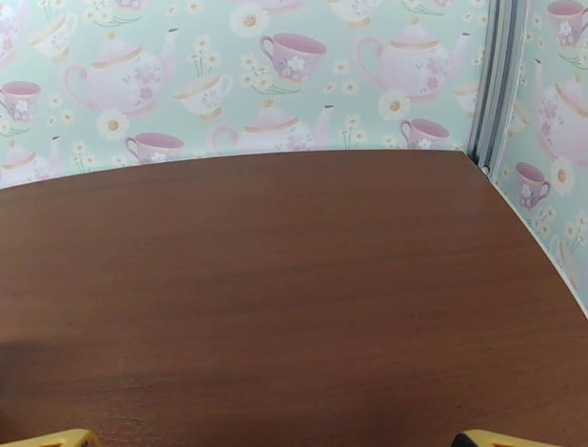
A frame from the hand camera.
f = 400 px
Q1. If you measured from the camera, would the spot at 234,159 or the spot at 16,348 be closer?
A1. the spot at 16,348

Q2. Looking at this photo, would you say the spot at 162,78 is nearer to the camera than the spot at 511,265?
A2. no

Q3. Of the spot at 294,82 and the spot at 294,371, which has the smaller depth?
A3. the spot at 294,371

Q4. Camera-to-spot at 463,62 range?
A4. ~42.5 cm

